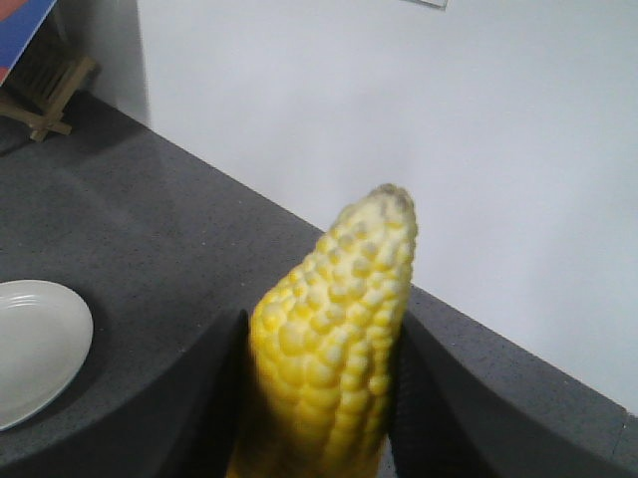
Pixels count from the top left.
The real-world distance between the spot at pixel 367,304 and the spot at pixel 462,451 is approximately 3cm.
Judging by eye, the spot at pixel 559,114 is 46cm from the camera.
The real-world distance between the spot at pixel 282,421 and the spot at pixel 555,350 is approximately 59cm.
The camera sees the spot at pixel 568,44 at a depth of 43cm.
In this image, the depth of the spot at pixel 555,350 is roughly 60cm.
Looking at the spot at pixel 462,451 and the spot at pixel 260,314, the one further back is the spot at pixel 260,314.
From the lens, the spot at pixel 367,304 is about 10cm away.
